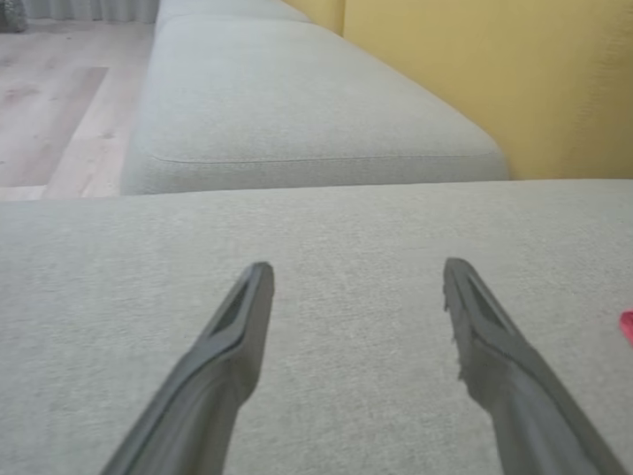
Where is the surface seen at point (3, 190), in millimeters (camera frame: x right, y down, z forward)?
(-760, -114, 1100)

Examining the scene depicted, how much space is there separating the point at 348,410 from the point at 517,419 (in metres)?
0.142

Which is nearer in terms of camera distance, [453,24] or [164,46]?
[453,24]

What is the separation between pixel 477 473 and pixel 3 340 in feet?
0.787

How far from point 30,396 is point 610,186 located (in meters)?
0.554

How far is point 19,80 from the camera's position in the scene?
73.74 inches

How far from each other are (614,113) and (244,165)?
1.722 feet

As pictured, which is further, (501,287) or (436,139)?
(436,139)

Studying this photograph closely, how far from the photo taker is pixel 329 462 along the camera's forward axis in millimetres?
180

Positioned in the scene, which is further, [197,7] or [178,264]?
[197,7]

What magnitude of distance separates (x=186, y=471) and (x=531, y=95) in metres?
0.739

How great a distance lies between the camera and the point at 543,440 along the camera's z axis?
0.062 metres

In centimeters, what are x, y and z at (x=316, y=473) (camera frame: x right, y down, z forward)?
(0.0, 9.7, 17.6)

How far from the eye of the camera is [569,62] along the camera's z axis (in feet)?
1.922

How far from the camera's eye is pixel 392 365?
0.221 meters

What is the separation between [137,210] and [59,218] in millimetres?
54

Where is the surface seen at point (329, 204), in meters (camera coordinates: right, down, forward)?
(0.012, -0.028, 0.378)

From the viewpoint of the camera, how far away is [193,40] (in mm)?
1013

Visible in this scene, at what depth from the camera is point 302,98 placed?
66.0 centimetres

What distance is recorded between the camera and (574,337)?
24.0 cm

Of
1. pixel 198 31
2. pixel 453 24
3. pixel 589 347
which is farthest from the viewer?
pixel 198 31

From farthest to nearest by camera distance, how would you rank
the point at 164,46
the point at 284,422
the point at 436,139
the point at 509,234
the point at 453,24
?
the point at 164,46, the point at 453,24, the point at 436,139, the point at 509,234, the point at 284,422

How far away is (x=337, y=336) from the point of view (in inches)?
9.34
